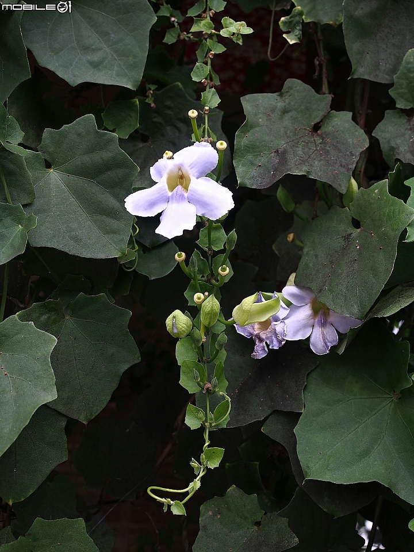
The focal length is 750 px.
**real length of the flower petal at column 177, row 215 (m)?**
0.033 meters

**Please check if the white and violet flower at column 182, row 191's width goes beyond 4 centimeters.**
Yes

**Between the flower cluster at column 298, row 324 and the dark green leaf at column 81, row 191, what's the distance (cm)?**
19.6 centimeters

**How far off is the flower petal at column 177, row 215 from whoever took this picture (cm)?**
49.2 centimeters

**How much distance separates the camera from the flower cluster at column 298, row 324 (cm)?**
58.5 centimeters

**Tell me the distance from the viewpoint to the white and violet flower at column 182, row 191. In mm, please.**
502 millimeters

